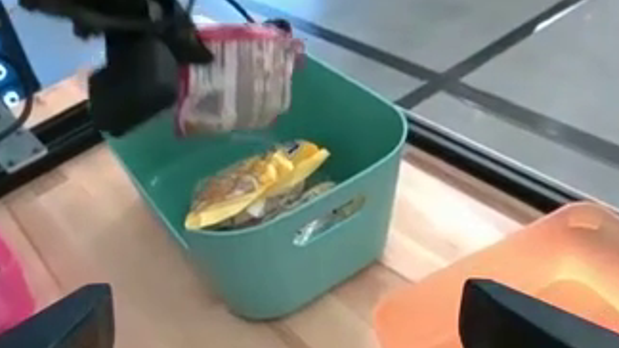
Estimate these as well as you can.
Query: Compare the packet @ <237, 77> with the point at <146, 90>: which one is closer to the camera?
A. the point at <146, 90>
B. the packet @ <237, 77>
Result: A
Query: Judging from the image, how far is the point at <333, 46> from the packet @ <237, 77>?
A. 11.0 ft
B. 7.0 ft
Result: B
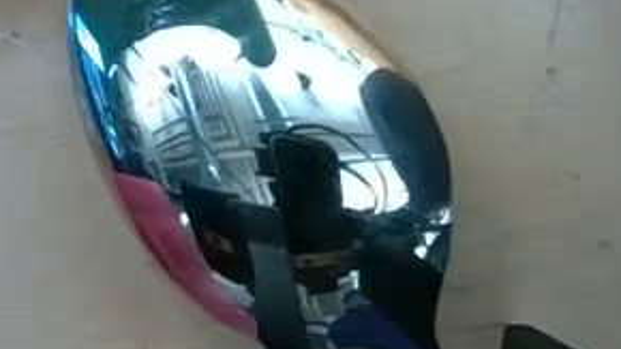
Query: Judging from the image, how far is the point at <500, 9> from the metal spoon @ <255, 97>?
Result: 0.1 ft
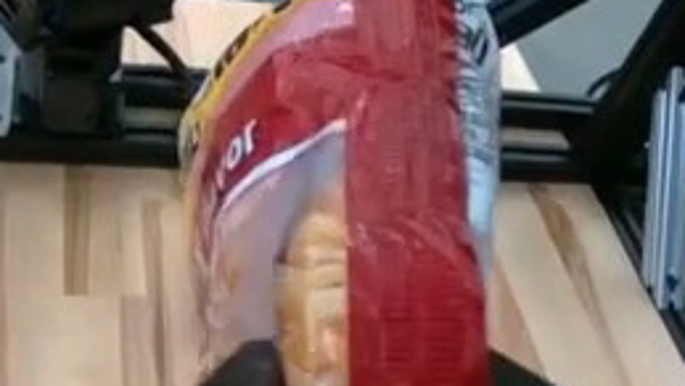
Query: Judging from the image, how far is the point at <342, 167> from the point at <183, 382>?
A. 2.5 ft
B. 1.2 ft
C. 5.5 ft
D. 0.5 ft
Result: B
